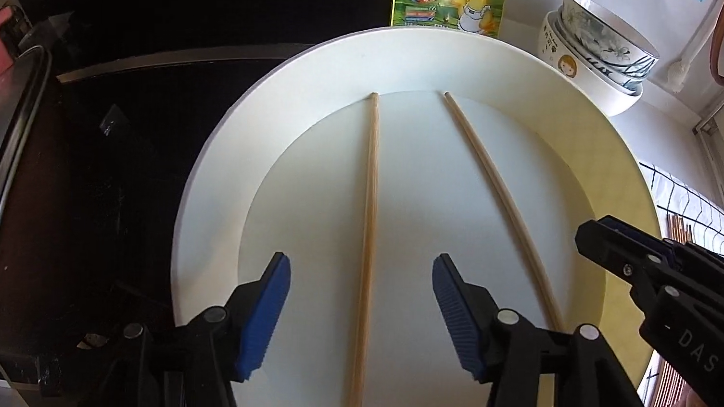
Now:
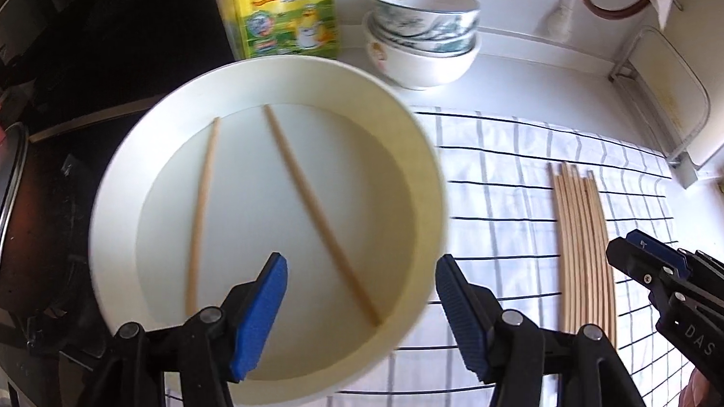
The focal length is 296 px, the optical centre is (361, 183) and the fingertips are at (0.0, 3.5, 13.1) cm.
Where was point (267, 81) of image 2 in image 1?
[457, 62]
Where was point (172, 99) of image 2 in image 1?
[326, 52]
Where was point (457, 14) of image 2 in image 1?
[653, 57]
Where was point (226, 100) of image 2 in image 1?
[398, 72]
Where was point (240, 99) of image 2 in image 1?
[415, 76]
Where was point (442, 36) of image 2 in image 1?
[634, 73]
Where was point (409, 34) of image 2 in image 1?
[610, 61]
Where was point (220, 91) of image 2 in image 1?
[391, 58]
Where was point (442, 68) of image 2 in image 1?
[620, 103]
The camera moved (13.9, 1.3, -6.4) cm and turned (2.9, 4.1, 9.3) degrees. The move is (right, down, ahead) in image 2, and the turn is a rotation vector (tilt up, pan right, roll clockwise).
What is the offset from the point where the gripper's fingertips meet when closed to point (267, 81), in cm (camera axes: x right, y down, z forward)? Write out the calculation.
Same point in image 1: (457, 62)
Lens distortion: too large to triangulate
Estimated depth ≈ 27.7 cm
Right of the camera ≈ -9.5 cm
Down from the camera ≈ -10.4 cm
Offset = (right, down, depth) - fingertips = (-9.5, -10.4, 27.7) - (0.0, 3.5, 13.1) = (-9.5, -13.9, 14.6) cm
Between the fingers? no
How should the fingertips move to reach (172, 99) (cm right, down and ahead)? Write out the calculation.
Same point in image 1: (326, 52)
Lens distortion: too large to triangulate
Estimated depth ≈ 24.1 cm
Right of the camera ≈ -18.6 cm
Down from the camera ≈ -8.3 cm
Offset = (right, down, depth) - fingertips = (-18.6, -8.3, 24.1) - (0.0, 3.5, 13.1) = (-18.6, -11.8, 11.0) cm
Between the fingers? no
